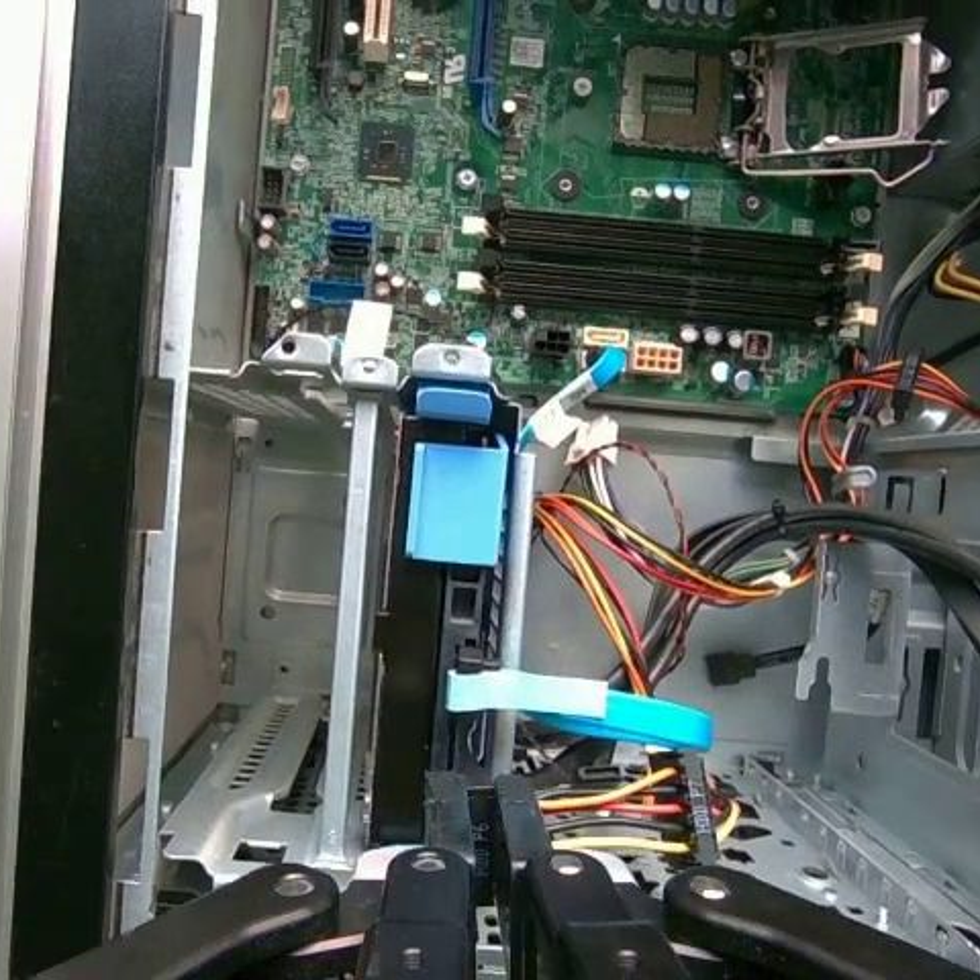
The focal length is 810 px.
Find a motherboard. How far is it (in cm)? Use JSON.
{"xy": [513, 172], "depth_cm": 31.5}
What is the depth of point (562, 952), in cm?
8.8
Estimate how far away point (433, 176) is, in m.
0.315
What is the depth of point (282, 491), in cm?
33.2
